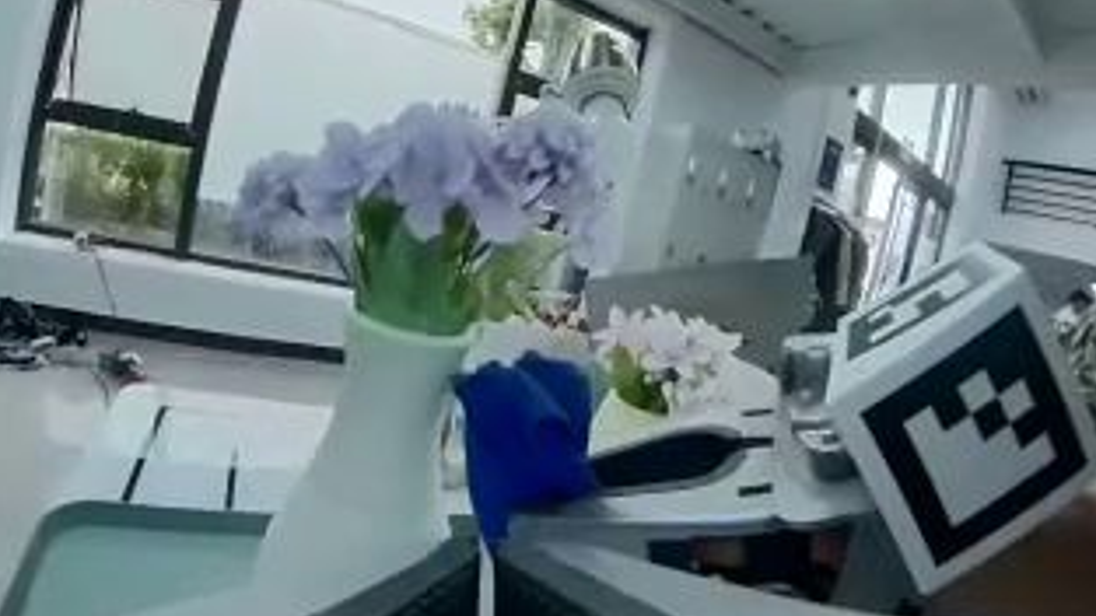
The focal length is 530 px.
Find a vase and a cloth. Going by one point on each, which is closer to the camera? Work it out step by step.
Vase: pixel (362, 512), depth ≈ 22.4 cm
Cloth: pixel (526, 411), depth ≈ 18.9 cm
Comparison: 18.9 < 22.4
Answer: cloth
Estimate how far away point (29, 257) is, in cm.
212.8
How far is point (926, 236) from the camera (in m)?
5.626
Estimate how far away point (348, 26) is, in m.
2.782
